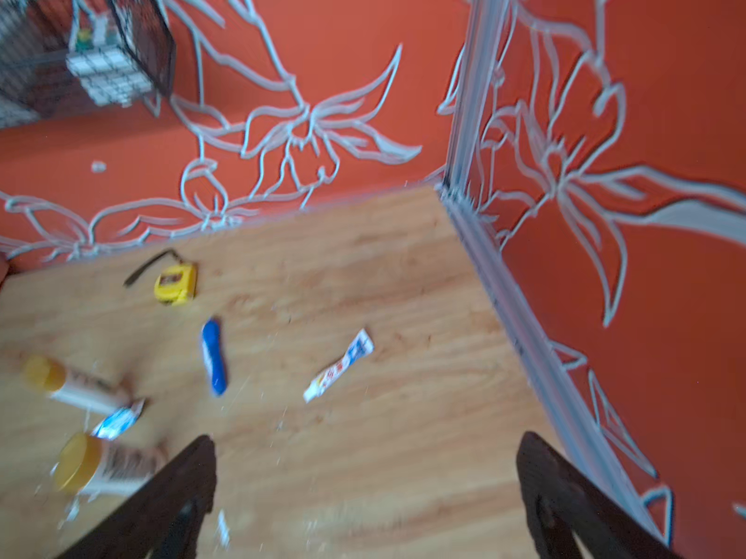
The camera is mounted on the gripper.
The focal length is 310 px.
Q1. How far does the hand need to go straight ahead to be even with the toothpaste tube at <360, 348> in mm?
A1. roughly 269 millimetres

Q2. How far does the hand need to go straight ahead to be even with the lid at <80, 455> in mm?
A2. roughly 110 millimetres

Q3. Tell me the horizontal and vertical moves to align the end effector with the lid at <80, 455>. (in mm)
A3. 247 millimetres left, then 162 millimetres down

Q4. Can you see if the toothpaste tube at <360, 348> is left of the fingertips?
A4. yes

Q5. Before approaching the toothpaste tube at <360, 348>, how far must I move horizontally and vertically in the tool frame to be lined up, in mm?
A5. 13 millimetres left, then 183 millimetres down

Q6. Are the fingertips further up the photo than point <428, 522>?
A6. yes

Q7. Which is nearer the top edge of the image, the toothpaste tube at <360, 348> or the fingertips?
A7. the toothpaste tube at <360, 348>

